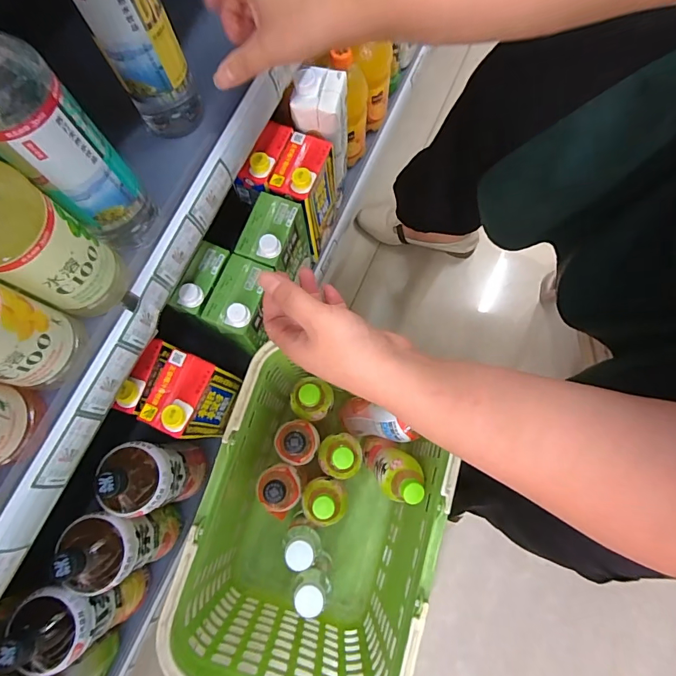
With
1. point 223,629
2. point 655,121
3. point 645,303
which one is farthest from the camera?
point 223,629

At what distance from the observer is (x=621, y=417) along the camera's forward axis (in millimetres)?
260

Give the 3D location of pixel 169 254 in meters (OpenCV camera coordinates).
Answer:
(-0.152, -0.076, 0.384)

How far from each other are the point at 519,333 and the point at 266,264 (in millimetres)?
551

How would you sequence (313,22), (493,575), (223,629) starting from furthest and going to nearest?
1. (493,575)
2. (223,629)
3. (313,22)

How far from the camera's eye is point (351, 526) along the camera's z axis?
747 millimetres

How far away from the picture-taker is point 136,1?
0.291 m

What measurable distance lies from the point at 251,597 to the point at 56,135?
2.323ft

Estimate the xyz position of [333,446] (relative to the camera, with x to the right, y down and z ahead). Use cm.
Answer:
(-0.7, 15.7, 61.6)

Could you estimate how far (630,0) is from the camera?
0.287m

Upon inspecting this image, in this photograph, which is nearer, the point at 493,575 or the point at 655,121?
the point at 655,121

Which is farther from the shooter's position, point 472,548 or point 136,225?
point 472,548

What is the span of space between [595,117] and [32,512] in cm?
58.3

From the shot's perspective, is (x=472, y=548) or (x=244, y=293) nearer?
(x=244, y=293)

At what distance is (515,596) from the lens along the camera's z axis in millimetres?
738

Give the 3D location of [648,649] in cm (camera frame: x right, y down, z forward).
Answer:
(51.6, 51.7, 70.8)

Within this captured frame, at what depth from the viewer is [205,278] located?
53.0 cm

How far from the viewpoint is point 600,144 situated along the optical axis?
0.390 metres

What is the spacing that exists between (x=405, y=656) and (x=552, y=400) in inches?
15.54

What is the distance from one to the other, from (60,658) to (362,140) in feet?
2.643

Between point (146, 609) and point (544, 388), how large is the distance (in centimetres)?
64.0

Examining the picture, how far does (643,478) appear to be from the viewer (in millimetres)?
234

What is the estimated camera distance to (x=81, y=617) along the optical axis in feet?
1.503
